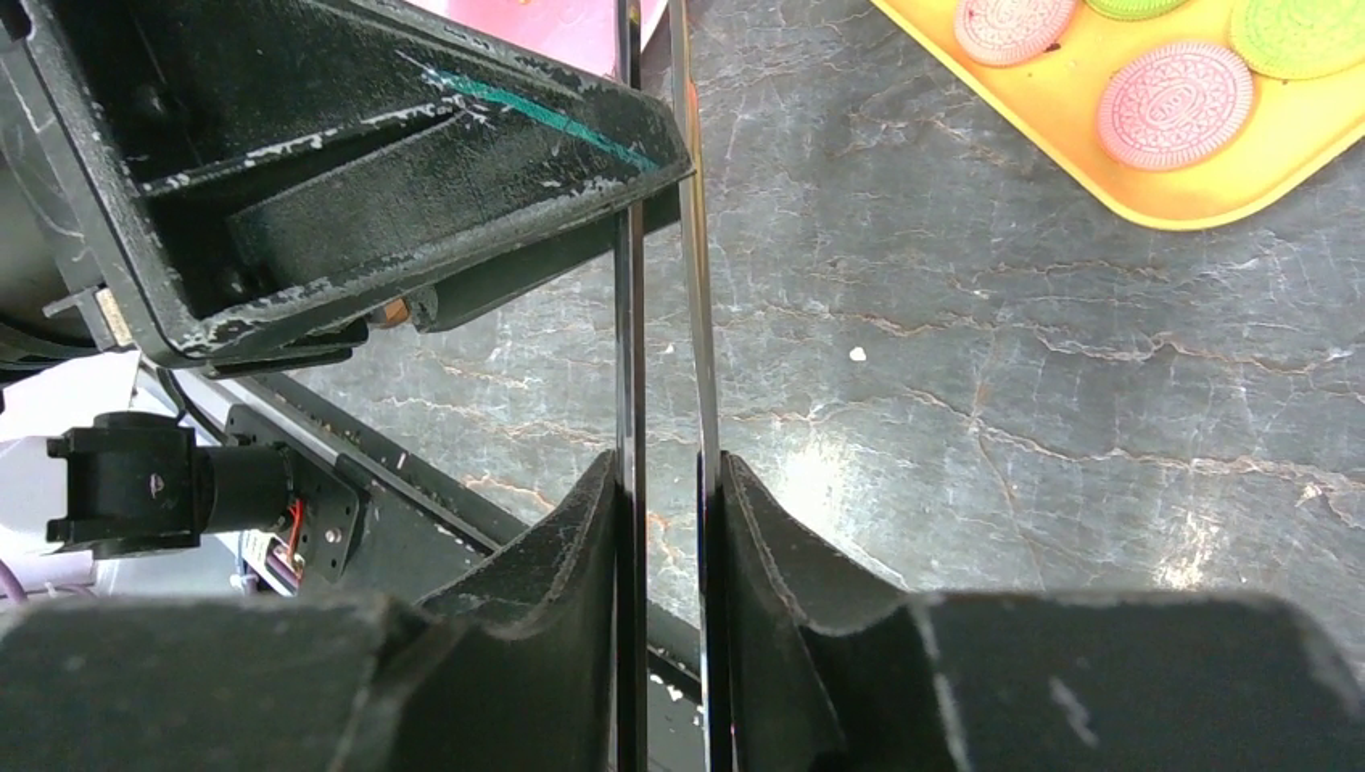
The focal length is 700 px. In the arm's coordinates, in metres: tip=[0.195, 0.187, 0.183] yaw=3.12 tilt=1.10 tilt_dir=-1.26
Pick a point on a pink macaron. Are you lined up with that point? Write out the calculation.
Pink macaron: pixel (1177, 97)
Spot straight below the gripper: (894, 468)
Gap right in the picture ≈ 0.108 m
Gap up in the picture ≈ 0.127 m
Picture right, in the arm's axes = (cos(yaw), sin(yaw)) = (cos(3.12), sin(3.12)) = (-1.000, 0.022)
Picture up, in the arm's axes = (-sin(yaw), cos(yaw)) = (-0.022, -1.000)
Move = gap right × picture right + gap up × picture up = 0.108 × (-1.000, 0.022) + 0.127 × (-0.022, -1.000) = (-0.111, -0.125) m
Target = tip + move = (0.195, 0.187) + (-0.111, -0.125) = (0.084, 0.062) m
Distance to move = √((-0.111)² + (-0.125)²) = 0.167 m
Lined up (within 0.02 m)? 0.167 ≥ 0.02, so no
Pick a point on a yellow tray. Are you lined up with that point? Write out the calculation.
Yellow tray: pixel (1306, 124)
Spot straight below the gripper: (894, 468)
Gap right in the picture ≈ 0.142 m
Gap up in the picture ≈ 0.110 m
Picture right, in the arm's axes = (cos(yaw), sin(yaw)) = (cos(3.12), sin(3.12)) = (-1.000, 0.022)
Picture up, in the arm's axes = (-sin(yaw), cos(yaw)) = (-0.022, -1.000)
Move = gap right × picture right + gap up × picture up = 0.142 × (-1.000, 0.022) + 0.110 × (-0.022, -1.000) = (-0.144, -0.107) m
Target = tip + move = (0.195, 0.187) + (-0.144, -0.107) = (0.051, 0.080) m
Distance to move = √((-0.144)² + (-0.107)²) = 0.179 m
Lined up (within 0.02 m)? 0.179 ≥ 0.02, so no
